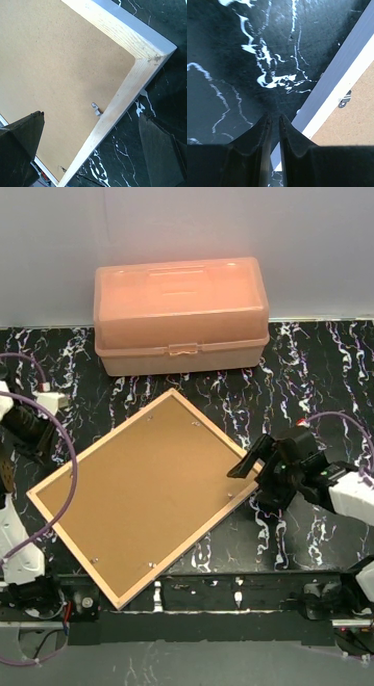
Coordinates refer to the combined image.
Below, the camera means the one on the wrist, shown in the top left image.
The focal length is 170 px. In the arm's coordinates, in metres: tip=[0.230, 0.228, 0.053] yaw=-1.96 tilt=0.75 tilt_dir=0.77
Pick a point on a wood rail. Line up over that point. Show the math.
Wood rail: pixel (128, 93)
Where the gripper would land: (113, 97)
Gap right in the image ≈ 0.016 m
Gap up in the image ≈ 0.011 m
Image right, in the arm's axes = (cos(yaw), sin(yaw)) = (cos(-1.96), sin(-1.96)) = (-0.379, -0.925)
Image up, in the arm's axes = (-sin(yaw), cos(yaw)) = (0.925, -0.379)
Move = gap right × image right + gap up × image up = 0.016 × (-0.379, -0.925) + 0.011 × (0.925, -0.379) = (0.004, -0.019) m
Target = tip + move = (0.230, 0.228) + (0.004, -0.019) = (0.234, 0.209) m
Distance to move = √(0.004² + (-0.019)²) = 0.019 m
Lined up to begin with (within 0.02 m)? 0.019 < 0.02, so yes
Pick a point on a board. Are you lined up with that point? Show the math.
Board: pixel (46, 58)
Where the gripper would land: (113, 97)
Gap right in the image ≈ -0.107 m
Gap up in the image ≈ 0.014 m
Image right, in the arm's axes = (cos(yaw), sin(yaw)) = (cos(-1.96), sin(-1.96)) = (-0.379, -0.925)
Image up, in the arm's axes = (-sin(yaw), cos(yaw)) = (0.925, -0.379)
Move = gap right × image right + gap up × image up = -0.107 × (-0.379, -0.925) + 0.014 × (0.925, -0.379) = (0.054, 0.094) m
Target = tip + move = (0.230, 0.228) + (0.054, 0.094) = (0.284, 0.322) m
Distance to move = √(0.054² + 0.094²) = 0.108 m
Lined up (within 0.02 m)? 0.108 ≥ 0.02, so no
